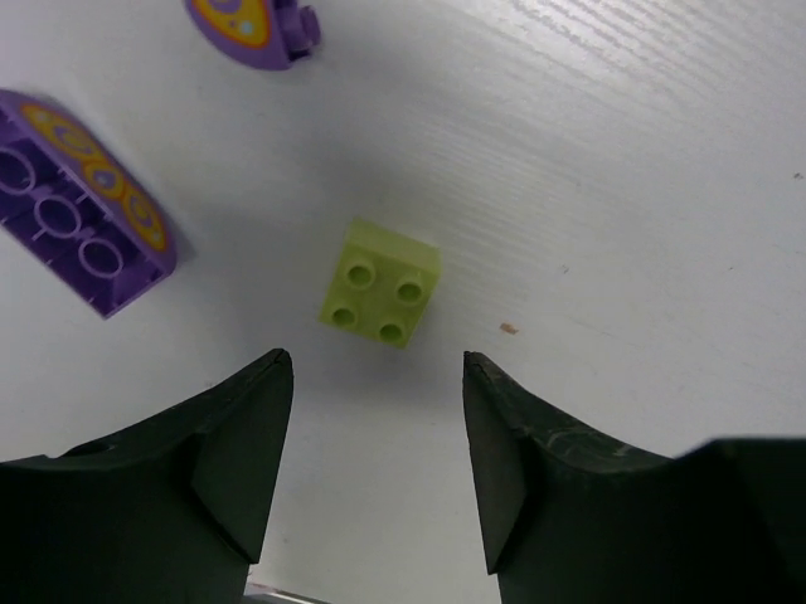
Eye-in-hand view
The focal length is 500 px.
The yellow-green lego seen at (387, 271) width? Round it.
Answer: The yellow-green lego seen at (387, 271) measures 3 centimeters across.
